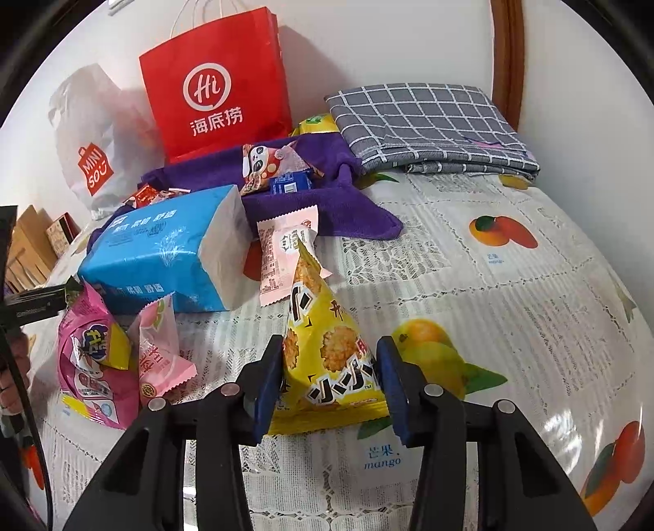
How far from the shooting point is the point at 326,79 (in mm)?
369

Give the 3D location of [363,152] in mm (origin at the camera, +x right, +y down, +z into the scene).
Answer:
(38, -155, 282)

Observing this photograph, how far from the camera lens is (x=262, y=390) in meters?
0.076

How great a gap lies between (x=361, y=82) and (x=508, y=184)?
328 mm

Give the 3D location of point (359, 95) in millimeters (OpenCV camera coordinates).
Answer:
(47, -321, 356)

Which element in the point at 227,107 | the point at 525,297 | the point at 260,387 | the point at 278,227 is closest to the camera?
the point at 260,387

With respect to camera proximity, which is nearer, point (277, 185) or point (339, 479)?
point (339, 479)

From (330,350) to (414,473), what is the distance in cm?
7.4

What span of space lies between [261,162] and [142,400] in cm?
26.1

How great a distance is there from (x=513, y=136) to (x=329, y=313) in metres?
0.493

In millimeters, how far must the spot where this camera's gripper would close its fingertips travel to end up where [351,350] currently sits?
30

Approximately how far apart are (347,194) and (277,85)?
0.862 ft

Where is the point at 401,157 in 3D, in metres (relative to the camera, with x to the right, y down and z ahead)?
(0.083, -0.145, 0.271)

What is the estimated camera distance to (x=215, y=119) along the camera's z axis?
0.314 metres

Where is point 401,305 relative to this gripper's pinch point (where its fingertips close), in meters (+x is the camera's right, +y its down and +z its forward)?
(0.043, -0.019, 0.029)

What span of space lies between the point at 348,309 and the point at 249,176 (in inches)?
8.59

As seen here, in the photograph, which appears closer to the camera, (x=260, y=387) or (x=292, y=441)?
(x=260, y=387)

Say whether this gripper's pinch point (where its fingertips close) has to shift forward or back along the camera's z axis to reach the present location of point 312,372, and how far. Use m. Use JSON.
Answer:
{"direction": "back", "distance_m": 0.033}

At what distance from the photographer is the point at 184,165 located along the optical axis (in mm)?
353

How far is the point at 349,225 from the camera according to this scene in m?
0.205

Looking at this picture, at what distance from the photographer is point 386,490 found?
8.2 centimetres

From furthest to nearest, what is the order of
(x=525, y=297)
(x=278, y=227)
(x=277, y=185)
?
(x=277, y=185)
(x=278, y=227)
(x=525, y=297)

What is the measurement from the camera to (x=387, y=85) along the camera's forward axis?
357mm

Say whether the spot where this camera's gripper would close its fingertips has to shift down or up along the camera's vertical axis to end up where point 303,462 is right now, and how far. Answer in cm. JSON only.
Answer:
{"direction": "down", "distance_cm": 5.1}

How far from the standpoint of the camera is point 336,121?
13.03 inches

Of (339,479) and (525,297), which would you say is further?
(525,297)

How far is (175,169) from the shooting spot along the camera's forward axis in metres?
0.352
